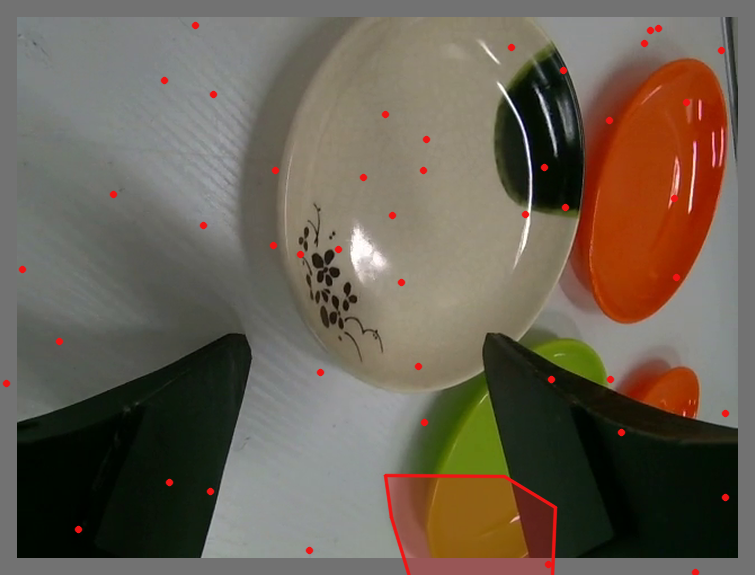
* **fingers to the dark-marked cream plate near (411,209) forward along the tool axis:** 0.05 m
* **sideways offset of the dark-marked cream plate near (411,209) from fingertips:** right by 0.02 m
